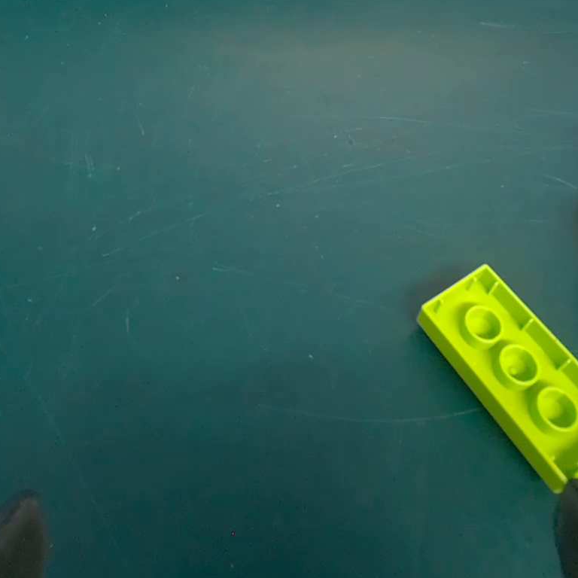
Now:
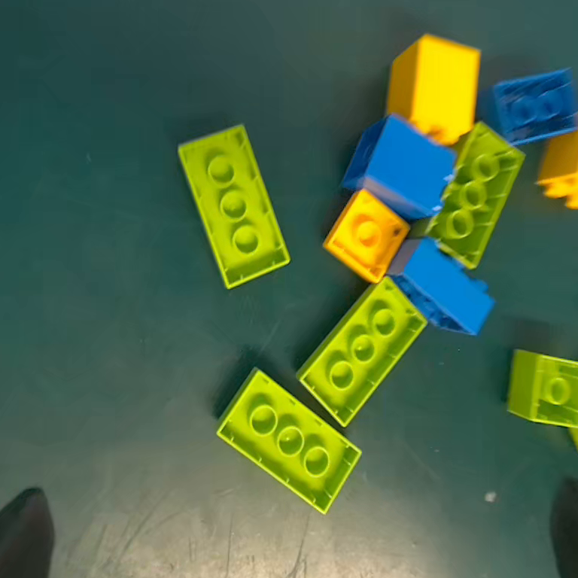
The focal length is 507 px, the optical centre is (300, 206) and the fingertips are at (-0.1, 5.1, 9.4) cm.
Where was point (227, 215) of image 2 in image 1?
[514, 380]
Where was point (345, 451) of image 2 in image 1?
out of view
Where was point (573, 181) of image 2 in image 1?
out of view
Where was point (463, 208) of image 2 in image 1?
out of view
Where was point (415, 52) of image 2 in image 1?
out of view
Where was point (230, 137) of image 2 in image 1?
[475, 283]
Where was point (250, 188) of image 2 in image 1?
[525, 339]
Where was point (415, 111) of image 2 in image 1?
out of view
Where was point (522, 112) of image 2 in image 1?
out of view
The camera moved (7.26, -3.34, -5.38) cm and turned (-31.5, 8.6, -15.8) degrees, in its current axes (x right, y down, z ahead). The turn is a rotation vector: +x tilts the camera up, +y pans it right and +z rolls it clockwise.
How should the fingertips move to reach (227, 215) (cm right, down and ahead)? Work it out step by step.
Same point in image 1: (514, 380)
Lens distortion: small
With the camera's turn undone = (514, 380) rotated by (31.5, -8.6, 15.8) degrees = (407, 132)
Parallax in x = 407 − 227 = 180 px
Pixels from centre = 407 − 300 = 107 px
Depth = (focal length × move right − pixels from centre × move ahead) ÷ parallax = (507 × 7.26 − 107 × (-5.38)) ÷ 180 = (3680.82 − (-575.66)) ÷ 180 = 4256.48 ÷ 180 = 23.6 cm
Right of the camera = (x − centre x) × depth ÷ focal length = (227 − 300) × 23.6 ÷ 507 = -3.4 cm
Down from the camera = (y − centre y) × depth ÷ focal length = (215 − 206) × 23.6 ÷ 507 = 0.4 cm
Offset = (right, down, depth) − fingertips = (-3.4, 0.4, 23.6) − (-0.1, 5.1, 9.4) = (-3.3, -4.7, 14.2) cm
Is that point where the fingertips would close? no
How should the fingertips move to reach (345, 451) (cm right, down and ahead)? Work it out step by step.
Same point in image 1: out of view, so can't triangulate
Estimated depth ≈ 23.9 cm
Right of the camera ≈ 2.1 cm
Down from the camera ≈ 10.7 cm
Offset = (right, down, depth) − fingertips = (2.1, 10.7, 23.9) − (-0.1, 5.1, 9.4) = (2.2, 5.6, 14.5) cm
Is that point where the fingertips would close? no
